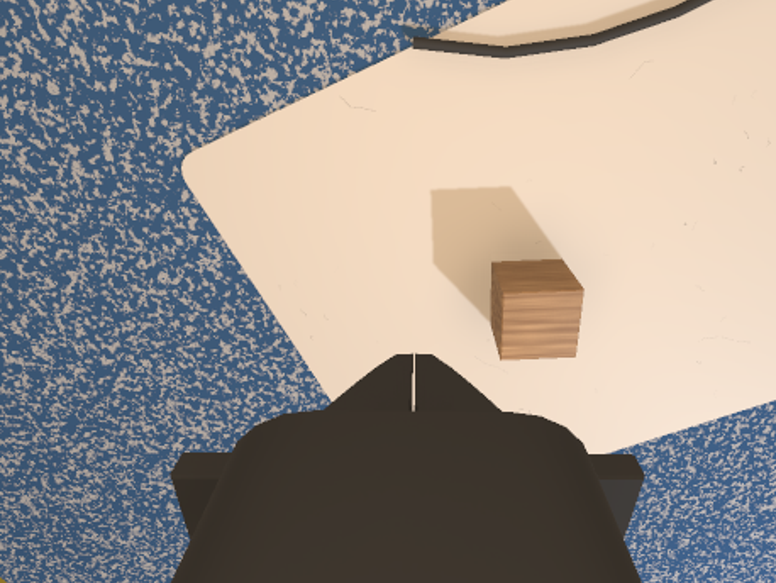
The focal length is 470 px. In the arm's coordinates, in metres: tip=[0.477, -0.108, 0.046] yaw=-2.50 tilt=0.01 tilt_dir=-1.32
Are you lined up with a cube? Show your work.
Cube: at (534, 309)
Where the gripper would land: (415, 214)
Error right in the image ≈ 0.061 m
Error up in the image ≈ -0.035 m
Image right, in the arm's axes = (cos(yaw), sin(yaw)) = (cos(-2.50), sin(-2.50)) = (-0.801, -0.598)
Image up, in the arm's axes = (-sin(yaw), cos(yaw)) = (0.598, -0.801)
Move = error right × image right + error up × image up = 0.061 × (-0.801, -0.598) + (-0.035) × (0.598, -0.801) = (-0.070, -0.008) m
Target = tip + move = (0.477, -0.108) + (-0.070, -0.008) = (0.407, -0.116) m
Distance to move = √((-0.070)² + (-0.008)²) = 0.070 m
Lined up (within 0.02 m)? 0.070 ≥ 0.02, so no
